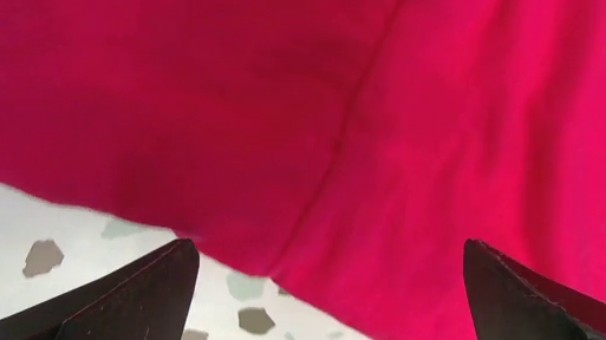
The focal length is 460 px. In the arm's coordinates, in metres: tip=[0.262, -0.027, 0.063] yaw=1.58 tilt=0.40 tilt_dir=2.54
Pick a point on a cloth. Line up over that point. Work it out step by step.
Cloth: at (370, 112)
Going straight down, the gripper lands at: (306, 181)
Error right in the image: about 0.025 m
Error up in the image: about 0.028 m
Image right, in the arm's axes = (cos(yaw), sin(yaw)) = (cos(1.58), sin(1.58)) = (-0.009, 1.000)
Image up, in the arm's axes = (-sin(yaw), cos(yaw)) = (-1.000, -0.009)
Move = error right * image right + error up * image up = 0.025 * (-0.009, 1.000) + 0.028 * (-1.000, -0.009) = (-0.028, 0.025) m
Goal = tip + move = (0.262, -0.027) + (-0.028, 0.025) = (0.234, -0.002) m
Length of the move = sqrt((-0.028)^2 + 0.025^2) = 0.038 m
Lined up to begin with (within 0.02 m)? 0.038 >= 0.02, so no
